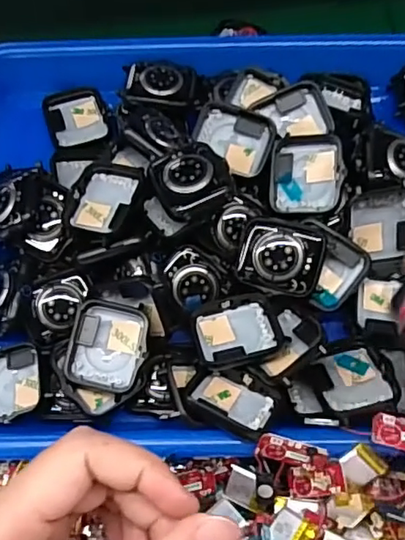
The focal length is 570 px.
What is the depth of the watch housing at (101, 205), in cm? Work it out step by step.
Endpoints: (69, 201), (137, 201)
Real span ≈ 3.5 cm
Span in the image = 137 − 69 = 68 px
Distance = focal length × real span ÷ span in the image = 570 × 3.5 ÷ 68 = 29.3 cm
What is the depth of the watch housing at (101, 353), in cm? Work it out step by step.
Endpoints: (118, 303), (98, 391)
Real span ≈ 4.3 cm
Span in the image = √((118 − 98)² + (391 − 303)²) = 90 px
Distance = focal length × real span ÷ span in the image = 570 × 4.3 ÷ 90 = 27.2 cm
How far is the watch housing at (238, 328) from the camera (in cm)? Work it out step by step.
Endpoints: (196, 344), (277, 321)
Real span ≈ 4.2 cm
Span in the image = √((277 − 196)² + (344 − 321)²) = 84 px
Distance = focal length × real span ÷ span in the image = 570 × 4.2 ÷ 84 = 28.5 cm
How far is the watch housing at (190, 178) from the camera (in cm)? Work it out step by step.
Endpoints: (156, 196), (227, 167)
Real span ≈ 3.8 cm
Span in the image = √((227 − 156)² + (196 − 167)²) = 77 px
Distance = focal length × real span ÷ span in the image = 570 × 3.8 ÷ 77 = 28.1 cm
